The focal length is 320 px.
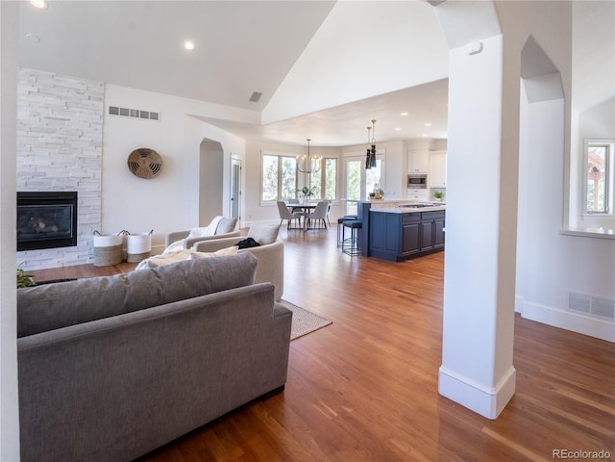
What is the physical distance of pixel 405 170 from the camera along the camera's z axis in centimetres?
986

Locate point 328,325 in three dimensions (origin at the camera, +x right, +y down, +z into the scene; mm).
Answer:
(191, 873, 2949)

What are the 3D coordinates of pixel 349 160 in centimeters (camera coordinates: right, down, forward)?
(149, -252, 1140)

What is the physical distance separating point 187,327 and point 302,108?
5514mm

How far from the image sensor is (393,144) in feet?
32.8

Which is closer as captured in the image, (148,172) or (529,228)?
(529,228)

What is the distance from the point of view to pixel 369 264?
5480mm

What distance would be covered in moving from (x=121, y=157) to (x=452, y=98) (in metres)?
5.44

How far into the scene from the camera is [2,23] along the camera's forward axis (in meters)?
0.73

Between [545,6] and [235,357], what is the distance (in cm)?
313

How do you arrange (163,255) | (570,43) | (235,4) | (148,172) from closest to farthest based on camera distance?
1. (163,255)
2. (570,43)
3. (235,4)
4. (148,172)

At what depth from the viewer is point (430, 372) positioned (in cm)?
221

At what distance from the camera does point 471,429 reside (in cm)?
168

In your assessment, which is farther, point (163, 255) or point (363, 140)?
point (363, 140)

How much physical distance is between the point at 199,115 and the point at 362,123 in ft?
11.5

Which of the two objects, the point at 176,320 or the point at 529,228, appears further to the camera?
the point at 529,228

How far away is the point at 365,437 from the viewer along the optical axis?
1.61 meters

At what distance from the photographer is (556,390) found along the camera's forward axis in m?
2.01

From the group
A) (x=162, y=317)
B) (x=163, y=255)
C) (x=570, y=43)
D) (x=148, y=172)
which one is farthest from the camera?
(x=148, y=172)

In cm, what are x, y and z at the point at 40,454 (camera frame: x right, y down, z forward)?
(-97, 82, 117)

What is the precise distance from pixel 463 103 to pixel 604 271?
2211mm

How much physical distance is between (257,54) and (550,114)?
14.7 feet

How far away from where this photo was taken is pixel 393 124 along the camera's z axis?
7.37 meters
